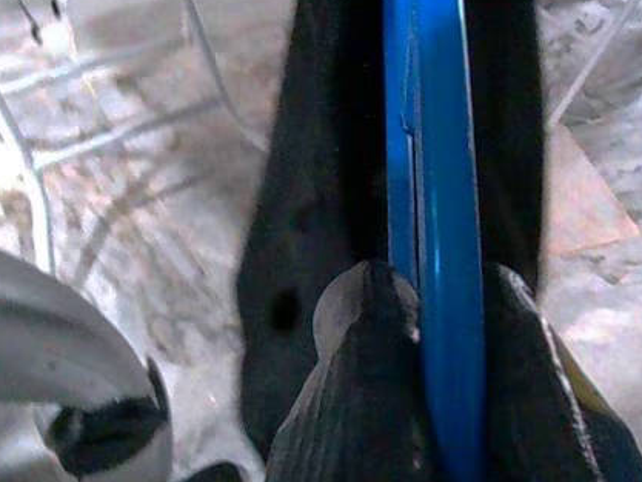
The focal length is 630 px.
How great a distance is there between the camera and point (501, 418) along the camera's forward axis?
0.192ft

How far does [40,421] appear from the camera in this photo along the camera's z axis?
557mm

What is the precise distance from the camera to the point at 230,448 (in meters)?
0.850

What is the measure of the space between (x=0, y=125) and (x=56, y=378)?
674 millimetres

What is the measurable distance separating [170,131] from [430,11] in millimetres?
1230

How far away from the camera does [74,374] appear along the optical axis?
485mm

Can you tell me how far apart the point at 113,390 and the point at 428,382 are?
1.659 ft

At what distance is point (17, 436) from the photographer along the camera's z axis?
0.901m

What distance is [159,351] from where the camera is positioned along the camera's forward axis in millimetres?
954

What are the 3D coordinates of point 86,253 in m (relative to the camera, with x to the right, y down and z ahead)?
(-0.387, 0.023, 1.079)

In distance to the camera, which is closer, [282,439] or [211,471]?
[282,439]

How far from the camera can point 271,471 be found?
0.062 m

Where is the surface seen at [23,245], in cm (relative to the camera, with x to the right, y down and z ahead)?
(-50.0, 1.0, 110.8)

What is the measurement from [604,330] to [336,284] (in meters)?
0.946

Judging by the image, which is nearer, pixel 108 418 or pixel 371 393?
pixel 371 393

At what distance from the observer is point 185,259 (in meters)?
1.058

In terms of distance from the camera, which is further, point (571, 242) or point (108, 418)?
point (571, 242)
